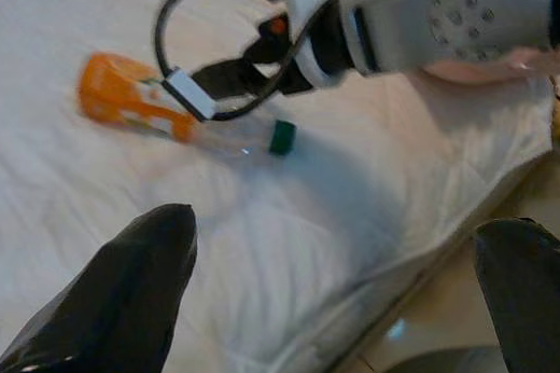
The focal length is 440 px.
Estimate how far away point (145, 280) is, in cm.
7.2
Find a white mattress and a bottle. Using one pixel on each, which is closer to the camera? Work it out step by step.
White mattress: at (397, 156), depth ≈ 43.3 cm
Bottle: at (120, 90), depth ≈ 34.3 cm
Depths: 34.3 < 43.3
Closer to the camera: bottle
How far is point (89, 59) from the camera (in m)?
0.342
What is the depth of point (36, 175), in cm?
30.1
